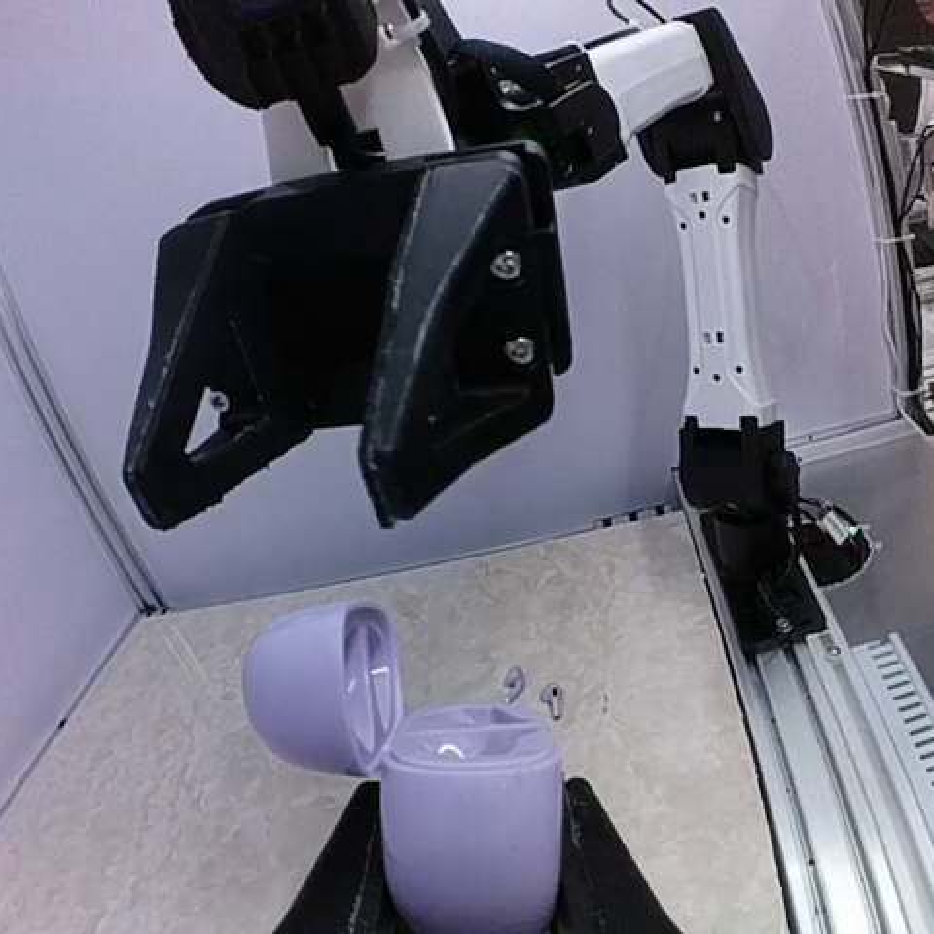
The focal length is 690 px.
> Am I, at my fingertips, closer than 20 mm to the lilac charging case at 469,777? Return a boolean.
false
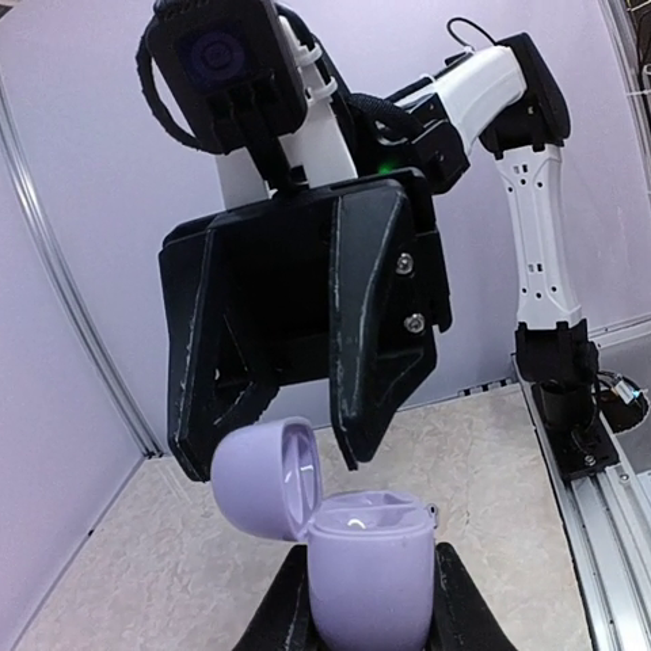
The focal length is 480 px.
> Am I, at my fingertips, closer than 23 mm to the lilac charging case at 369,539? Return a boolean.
false
